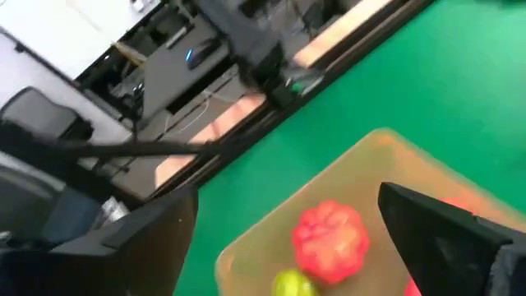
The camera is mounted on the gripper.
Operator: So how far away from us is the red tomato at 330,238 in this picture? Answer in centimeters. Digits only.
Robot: 26.9
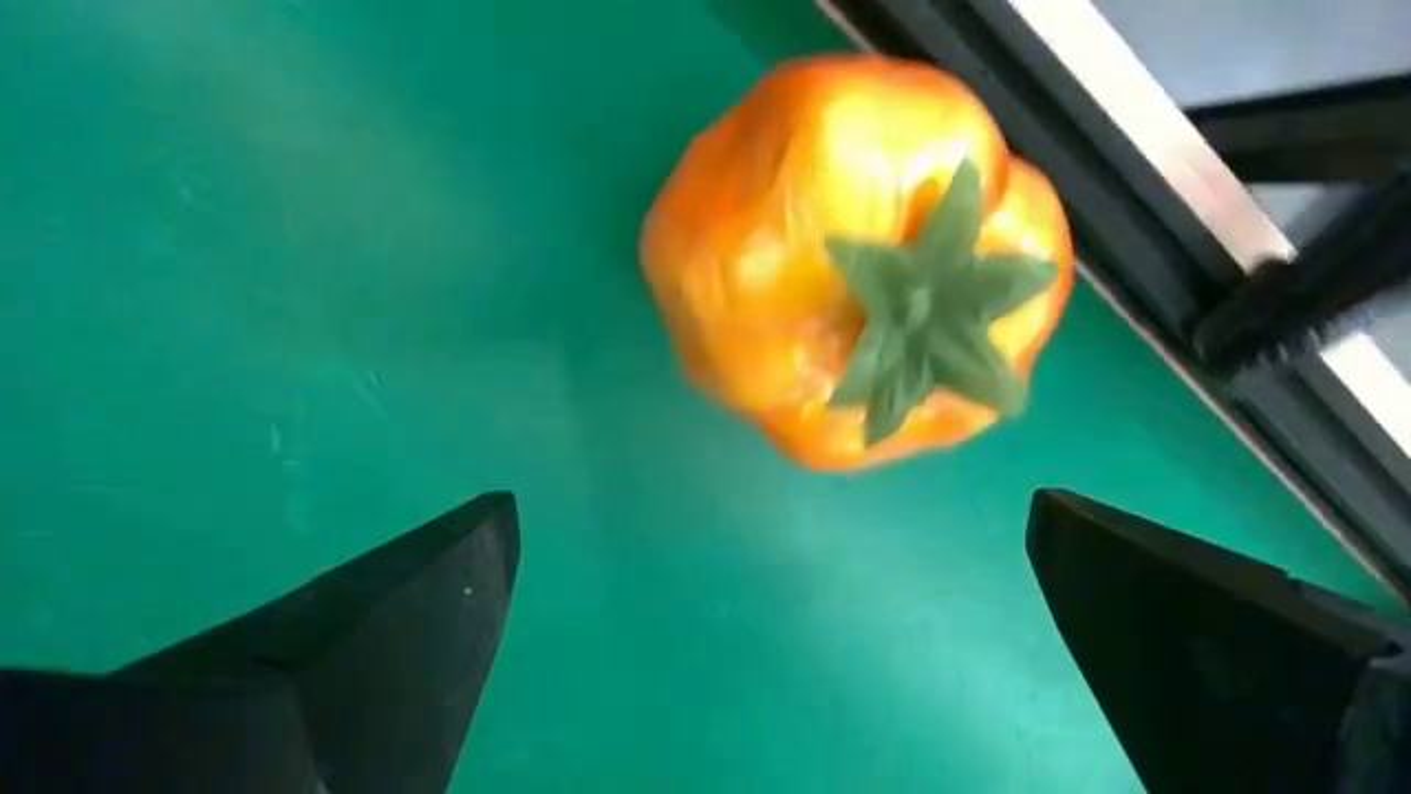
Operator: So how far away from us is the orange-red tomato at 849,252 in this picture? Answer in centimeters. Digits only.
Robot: 11.6
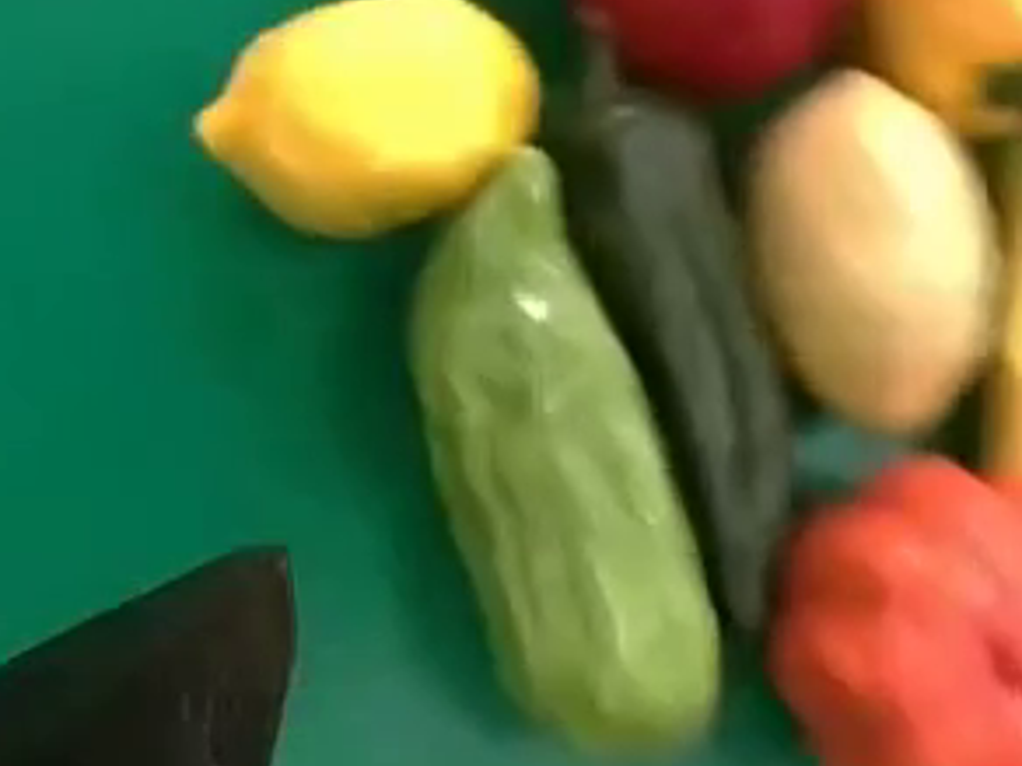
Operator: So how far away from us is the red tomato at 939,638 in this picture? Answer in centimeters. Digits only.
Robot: 23.8
